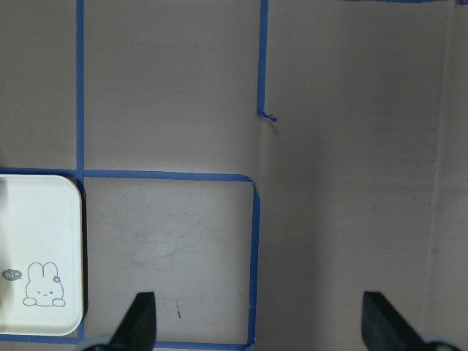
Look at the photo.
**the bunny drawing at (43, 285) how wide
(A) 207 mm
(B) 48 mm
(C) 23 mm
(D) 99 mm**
(B) 48 mm

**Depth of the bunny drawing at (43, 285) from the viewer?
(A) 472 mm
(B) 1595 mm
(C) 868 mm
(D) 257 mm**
(A) 472 mm

